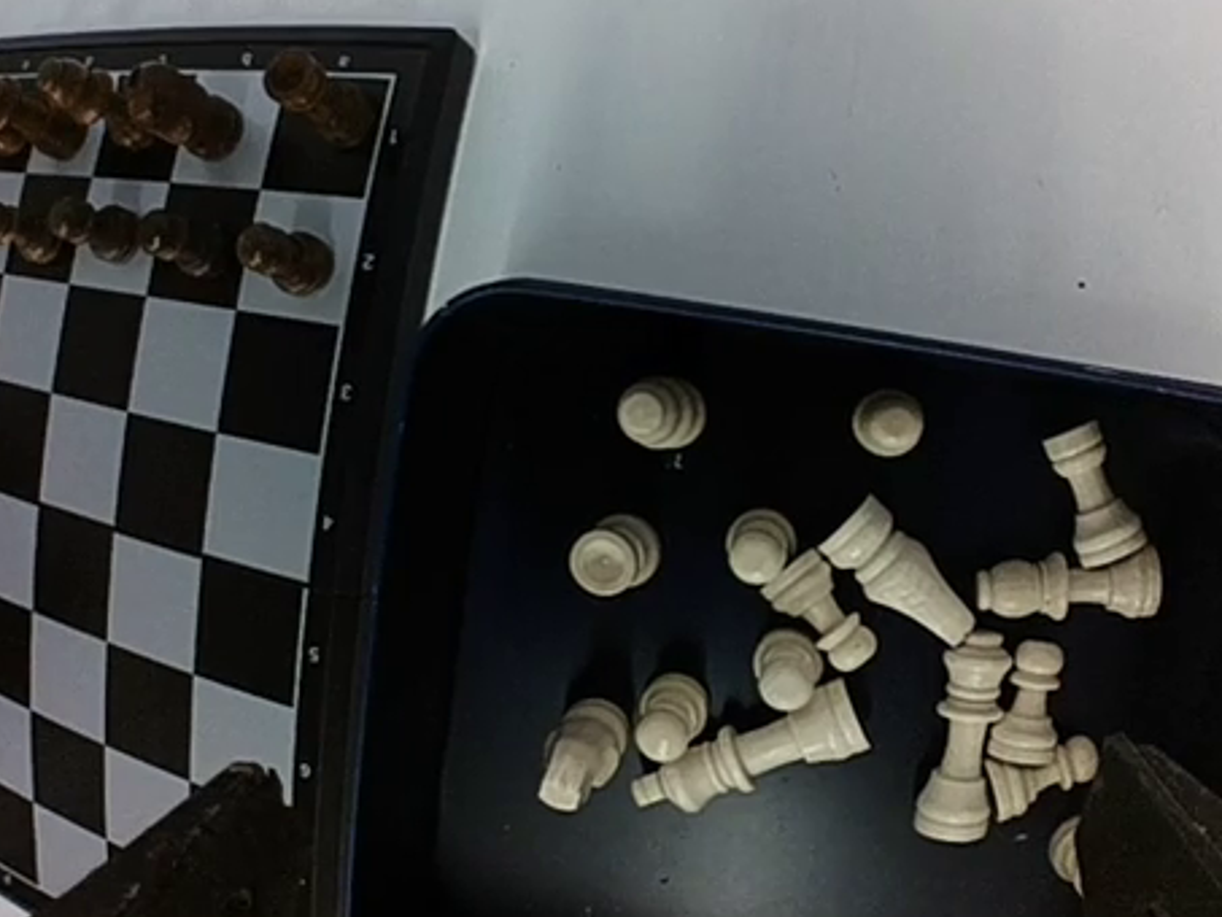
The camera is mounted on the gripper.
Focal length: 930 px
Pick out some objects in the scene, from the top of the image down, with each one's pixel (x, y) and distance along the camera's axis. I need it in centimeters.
- brown chess piece: [298, 82], 18.8 cm
- brown chess piece: [168, 103], 19.2 cm
- brown chess piece: [298, 262], 20.4 cm
- white chess piece: [656, 413], 19.2 cm
- white chess piece: [888, 424], 18.3 cm
- white chess piece: [1107, 529], 18.7 cm
- white chess piece: [619, 554], 20.0 cm
- white chess piece: [888, 565], 19.2 cm
- white chess piece: [1131, 586], 18.4 cm
- white chess piece: [802, 589], 19.2 cm
- white chess piece: [789, 667], 19.4 cm
- white chess piece: [673, 710], 19.6 cm
- white chess piece: [826, 729], 18.9 cm
- white chess piece: [1026, 734], 18.6 cm
- white chess piece: [589, 743], 19.2 cm
- white chess piece: [1015, 788], 18.4 cm
- white chess piece: [956, 807], 18.4 cm

